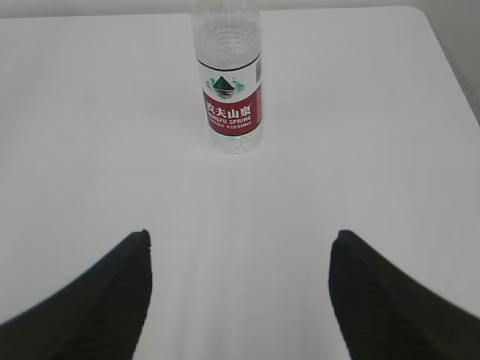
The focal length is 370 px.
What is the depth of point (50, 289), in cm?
34.2
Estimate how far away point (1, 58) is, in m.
0.56
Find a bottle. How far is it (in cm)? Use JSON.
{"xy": [229, 74], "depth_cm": 33.9}
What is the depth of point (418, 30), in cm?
55.7
